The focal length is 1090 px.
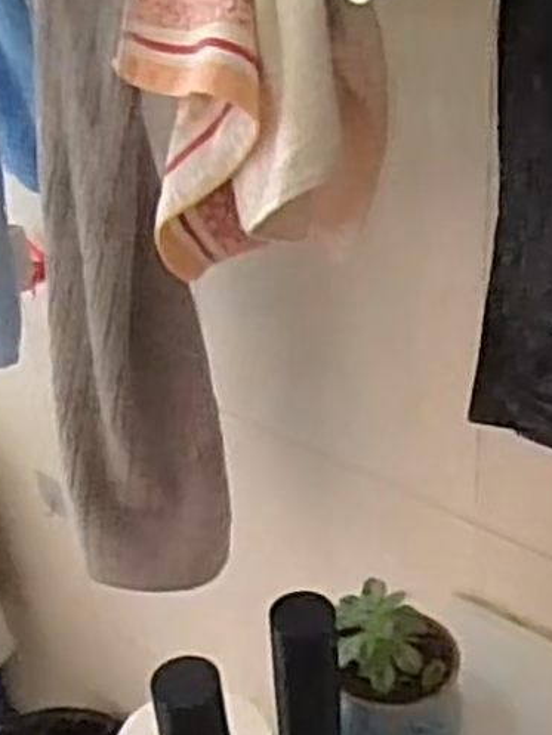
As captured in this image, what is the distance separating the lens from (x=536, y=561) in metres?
0.86

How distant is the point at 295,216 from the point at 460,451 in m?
0.28

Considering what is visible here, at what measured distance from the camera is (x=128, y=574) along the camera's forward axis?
0.88 m

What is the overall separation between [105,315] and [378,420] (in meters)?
0.28

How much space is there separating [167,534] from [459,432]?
0.25 meters

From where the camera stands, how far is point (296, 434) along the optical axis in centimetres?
97.7

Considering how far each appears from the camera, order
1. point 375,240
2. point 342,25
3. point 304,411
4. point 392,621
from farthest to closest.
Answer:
point 304,411, point 375,240, point 392,621, point 342,25

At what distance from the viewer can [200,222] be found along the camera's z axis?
69.2cm

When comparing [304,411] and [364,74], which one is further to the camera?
[304,411]

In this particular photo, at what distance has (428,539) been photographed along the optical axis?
917 mm

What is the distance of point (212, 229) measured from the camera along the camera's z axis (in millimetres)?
699

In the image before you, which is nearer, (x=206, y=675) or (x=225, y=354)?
(x=206, y=675)

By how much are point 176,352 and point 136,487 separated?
0.381 feet

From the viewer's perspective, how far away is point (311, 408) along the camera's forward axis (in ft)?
3.15

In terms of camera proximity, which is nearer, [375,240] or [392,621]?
[392,621]

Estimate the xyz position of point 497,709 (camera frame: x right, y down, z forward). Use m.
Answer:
(0.159, 0.245, 0.769)

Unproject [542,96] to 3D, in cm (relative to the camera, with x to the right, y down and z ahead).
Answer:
(14.9, -15.1, 63.0)

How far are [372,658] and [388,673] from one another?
1.4 centimetres

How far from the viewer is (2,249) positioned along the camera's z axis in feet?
2.86

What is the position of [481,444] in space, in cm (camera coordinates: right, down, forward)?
(16.0, 6.1, 85.3)

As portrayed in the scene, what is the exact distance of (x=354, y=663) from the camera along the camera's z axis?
70.0cm

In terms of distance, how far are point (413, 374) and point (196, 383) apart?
0.19 metres

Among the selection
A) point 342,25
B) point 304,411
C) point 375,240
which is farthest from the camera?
point 304,411
